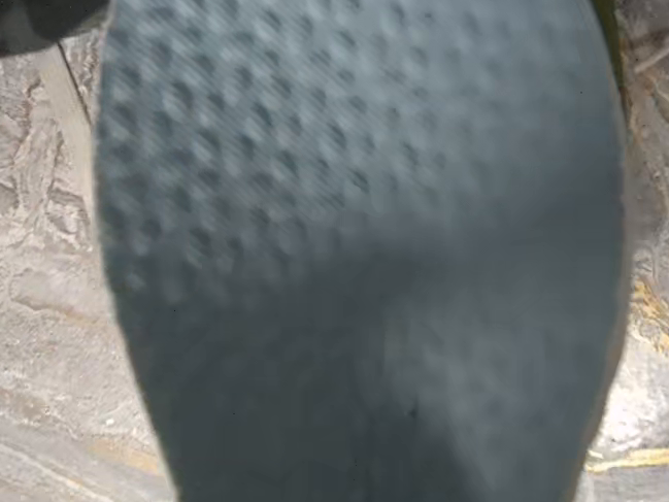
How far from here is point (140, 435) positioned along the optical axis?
0.319 metres

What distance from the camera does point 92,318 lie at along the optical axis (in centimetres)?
31.4

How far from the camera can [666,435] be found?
24.6 centimetres

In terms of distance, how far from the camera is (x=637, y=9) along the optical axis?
0.716 feet

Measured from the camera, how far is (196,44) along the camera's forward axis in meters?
0.077

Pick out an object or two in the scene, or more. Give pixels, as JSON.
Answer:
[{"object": "pale blue insole", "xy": [353, 127]}]

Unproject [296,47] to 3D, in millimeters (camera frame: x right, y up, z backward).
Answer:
(-4, 21, -76)

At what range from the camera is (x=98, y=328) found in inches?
12.35

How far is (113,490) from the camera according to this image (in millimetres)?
330

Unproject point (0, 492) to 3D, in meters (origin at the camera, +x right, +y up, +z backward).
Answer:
(-0.155, -0.103, -0.351)

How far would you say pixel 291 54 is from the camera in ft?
0.249

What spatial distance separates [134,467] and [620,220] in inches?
11.39

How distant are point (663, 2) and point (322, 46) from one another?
0.611 ft
